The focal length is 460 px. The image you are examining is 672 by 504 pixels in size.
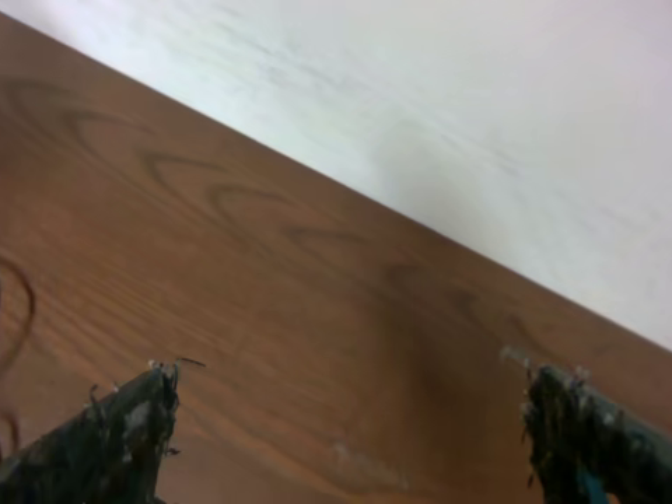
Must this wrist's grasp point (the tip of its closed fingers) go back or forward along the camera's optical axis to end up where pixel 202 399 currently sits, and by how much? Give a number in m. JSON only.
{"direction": "forward", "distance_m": 0.343}

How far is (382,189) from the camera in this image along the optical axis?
1.952ft

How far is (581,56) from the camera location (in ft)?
1.252

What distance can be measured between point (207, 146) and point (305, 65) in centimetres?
17.9

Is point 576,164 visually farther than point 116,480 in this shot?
Yes

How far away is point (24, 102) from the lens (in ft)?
1.843

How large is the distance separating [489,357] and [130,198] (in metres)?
0.461

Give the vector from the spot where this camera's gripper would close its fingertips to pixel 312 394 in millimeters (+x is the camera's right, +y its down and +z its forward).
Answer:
(-25, 111, 371)

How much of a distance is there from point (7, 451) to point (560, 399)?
0.457 metres

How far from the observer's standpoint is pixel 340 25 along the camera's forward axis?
0.449 meters

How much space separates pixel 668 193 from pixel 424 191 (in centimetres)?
25.2

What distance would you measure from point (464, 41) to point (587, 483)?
0.417 meters

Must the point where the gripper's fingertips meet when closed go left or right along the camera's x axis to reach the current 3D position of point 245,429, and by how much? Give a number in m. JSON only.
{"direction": "left", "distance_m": 0.087}

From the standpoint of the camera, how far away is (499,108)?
447 mm

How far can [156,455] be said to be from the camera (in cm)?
8.7

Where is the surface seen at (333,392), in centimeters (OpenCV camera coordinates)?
(-0.2, 14.6, 47.1)

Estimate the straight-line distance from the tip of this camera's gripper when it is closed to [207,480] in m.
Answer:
0.372

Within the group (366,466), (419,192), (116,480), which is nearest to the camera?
(116,480)

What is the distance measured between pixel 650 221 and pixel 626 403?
23.2cm

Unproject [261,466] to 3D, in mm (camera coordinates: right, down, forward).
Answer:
(-69, 199, 421)

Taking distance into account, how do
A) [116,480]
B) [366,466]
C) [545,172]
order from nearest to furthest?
[116,480] → [366,466] → [545,172]

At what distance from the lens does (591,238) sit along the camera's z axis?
520 mm

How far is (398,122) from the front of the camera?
0.506m

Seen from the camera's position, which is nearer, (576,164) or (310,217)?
(576,164)

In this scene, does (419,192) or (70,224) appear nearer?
(70,224)

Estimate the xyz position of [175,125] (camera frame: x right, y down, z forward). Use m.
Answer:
(-0.212, -0.167, 0.600)

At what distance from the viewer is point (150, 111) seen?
60.2 centimetres
